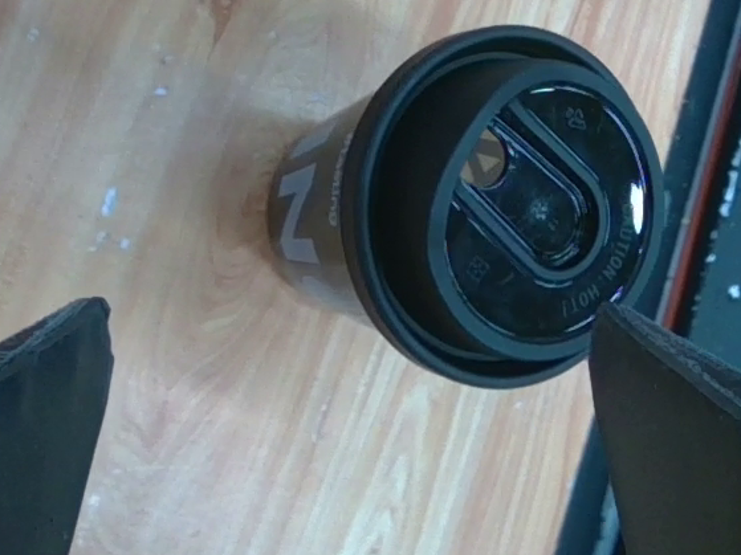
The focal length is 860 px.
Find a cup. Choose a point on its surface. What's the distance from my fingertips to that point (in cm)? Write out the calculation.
Where the fingertips would meet: at (348, 332), depth ≈ 14.9 cm
Cup: at (467, 203), depth ≈ 19.3 cm
Forward = object depth - fingertip depth = 19.3 - 14.9 = 4.4 cm
Right of the fingertips ≈ 2.6 cm
Down from the fingertips ≈ -2.3 cm
Straight-line distance = √(forward² + right² + down²) = √(4.4² + 2.6² + (-2.3)²) = 5.6 cm
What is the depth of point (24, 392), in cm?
11.0
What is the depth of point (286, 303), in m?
0.29
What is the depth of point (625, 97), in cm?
20.8
